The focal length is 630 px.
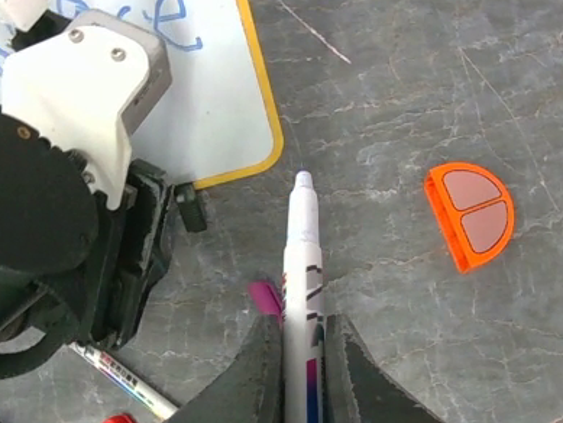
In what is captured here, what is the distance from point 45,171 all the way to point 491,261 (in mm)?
282

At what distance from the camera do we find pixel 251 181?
1.352 ft

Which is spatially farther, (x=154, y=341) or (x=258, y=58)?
(x=154, y=341)

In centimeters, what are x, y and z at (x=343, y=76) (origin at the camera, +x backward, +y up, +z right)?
(-42.5, 9.0, 4.3)

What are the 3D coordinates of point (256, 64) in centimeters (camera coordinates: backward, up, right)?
(-35.0, 8.0, -1.3)

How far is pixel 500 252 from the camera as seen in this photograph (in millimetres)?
355

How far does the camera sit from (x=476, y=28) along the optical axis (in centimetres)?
42.6

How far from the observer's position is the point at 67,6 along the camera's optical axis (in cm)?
32.5

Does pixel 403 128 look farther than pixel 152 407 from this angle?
Yes

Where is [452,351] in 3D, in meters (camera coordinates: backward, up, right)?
(-0.372, -0.086, 0.105)

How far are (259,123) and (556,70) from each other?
20.5cm

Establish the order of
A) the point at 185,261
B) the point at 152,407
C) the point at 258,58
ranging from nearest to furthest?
the point at 258,58 < the point at 152,407 < the point at 185,261

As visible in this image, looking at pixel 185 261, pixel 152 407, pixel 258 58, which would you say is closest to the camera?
pixel 258 58

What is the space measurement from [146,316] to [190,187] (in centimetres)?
8.7

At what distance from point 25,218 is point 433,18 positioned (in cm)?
33.4

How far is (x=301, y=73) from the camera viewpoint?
429 mm

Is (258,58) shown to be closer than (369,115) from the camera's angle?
Yes

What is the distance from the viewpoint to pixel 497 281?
0.381 metres

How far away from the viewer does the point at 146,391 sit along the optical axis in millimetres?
375

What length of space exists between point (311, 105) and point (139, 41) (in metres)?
0.180

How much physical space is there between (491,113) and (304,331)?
323mm

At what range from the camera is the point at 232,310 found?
1.284ft

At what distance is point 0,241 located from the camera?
16.9 cm
